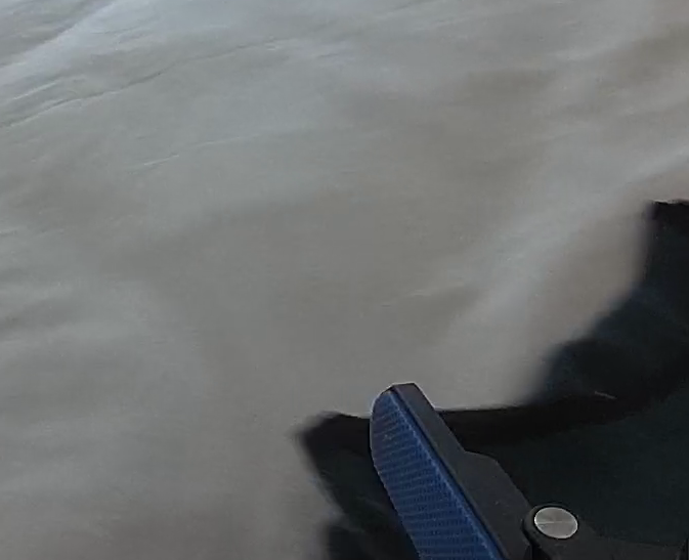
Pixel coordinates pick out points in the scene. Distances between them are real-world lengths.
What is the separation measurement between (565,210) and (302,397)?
6.17 inches

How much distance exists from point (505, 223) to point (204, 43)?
0.259 m

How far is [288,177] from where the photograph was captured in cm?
32.4

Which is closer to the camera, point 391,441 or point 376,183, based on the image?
point 391,441

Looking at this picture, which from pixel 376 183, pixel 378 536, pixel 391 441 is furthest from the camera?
pixel 376 183

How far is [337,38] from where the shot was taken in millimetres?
413

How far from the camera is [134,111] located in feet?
1.218

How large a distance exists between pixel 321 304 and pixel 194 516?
10.5 centimetres

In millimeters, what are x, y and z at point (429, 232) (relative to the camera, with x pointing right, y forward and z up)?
(41, 297, 21)

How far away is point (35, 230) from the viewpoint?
0.999 ft

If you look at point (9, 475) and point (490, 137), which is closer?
point (9, 475)

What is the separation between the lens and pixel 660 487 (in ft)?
0.658

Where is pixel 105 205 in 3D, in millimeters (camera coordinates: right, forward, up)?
(-126, 317, 40)

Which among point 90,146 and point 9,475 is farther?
point 90,146

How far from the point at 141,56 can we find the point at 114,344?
24.8 centimetres

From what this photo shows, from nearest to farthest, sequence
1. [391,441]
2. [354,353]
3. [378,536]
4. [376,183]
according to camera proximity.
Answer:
[391,441], [378,536], [354,353], [376,183]

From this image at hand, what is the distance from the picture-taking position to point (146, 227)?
0.999 ft

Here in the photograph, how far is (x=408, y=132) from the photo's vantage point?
343mm

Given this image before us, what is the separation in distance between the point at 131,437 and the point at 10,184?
191mm

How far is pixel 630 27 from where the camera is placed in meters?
0.401

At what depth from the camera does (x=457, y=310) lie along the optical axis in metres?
0.269

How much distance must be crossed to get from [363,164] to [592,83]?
0.539 feet

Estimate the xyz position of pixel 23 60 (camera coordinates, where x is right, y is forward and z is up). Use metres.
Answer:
(-0.249, 0.431, 0.175)
